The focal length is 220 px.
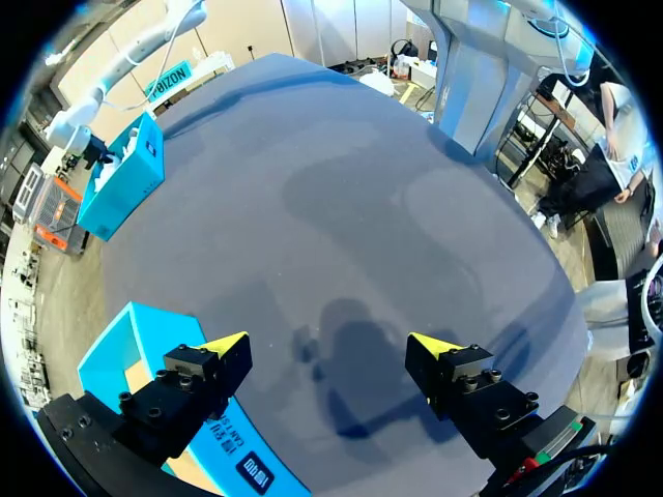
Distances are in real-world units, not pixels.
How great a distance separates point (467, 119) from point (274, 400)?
3.087 feet

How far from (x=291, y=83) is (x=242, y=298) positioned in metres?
0.677

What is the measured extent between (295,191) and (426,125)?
0.349 metres

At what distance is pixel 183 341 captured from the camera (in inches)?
9.56

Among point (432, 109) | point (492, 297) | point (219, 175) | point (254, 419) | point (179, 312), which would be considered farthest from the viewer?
point (432, 109)

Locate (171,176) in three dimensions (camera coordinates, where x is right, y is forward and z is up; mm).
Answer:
(-429, 453, 209)

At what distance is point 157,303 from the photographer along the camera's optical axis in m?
0.326

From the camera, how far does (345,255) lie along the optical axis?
1.070 feet

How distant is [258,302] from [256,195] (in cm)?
20.0

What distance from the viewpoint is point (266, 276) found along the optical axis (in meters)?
0.326

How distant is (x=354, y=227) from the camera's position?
1.119ft

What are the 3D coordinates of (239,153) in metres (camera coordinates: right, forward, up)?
(-0.208, 0.439, 0.231)

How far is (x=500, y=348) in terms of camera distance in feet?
0.800

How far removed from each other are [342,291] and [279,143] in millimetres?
349

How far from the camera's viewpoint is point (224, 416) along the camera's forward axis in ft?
0.675

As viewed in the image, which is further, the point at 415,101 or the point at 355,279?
the point at 415,101

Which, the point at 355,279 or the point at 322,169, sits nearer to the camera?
the point at 355,279

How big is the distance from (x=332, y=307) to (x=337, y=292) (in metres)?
0.022

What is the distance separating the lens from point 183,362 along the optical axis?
0.061 meters

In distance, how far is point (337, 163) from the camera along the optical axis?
394 millimetres

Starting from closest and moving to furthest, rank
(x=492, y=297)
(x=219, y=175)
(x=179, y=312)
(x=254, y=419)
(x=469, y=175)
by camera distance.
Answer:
(x=254, y=419) → (x=492, y=297) → (x=179, y=312) → (x=469, y=175) → (x=219, y=175)

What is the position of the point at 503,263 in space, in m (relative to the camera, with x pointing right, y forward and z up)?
(0.302, 0.291, -0.017)

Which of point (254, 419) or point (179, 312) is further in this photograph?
point (179, 312)
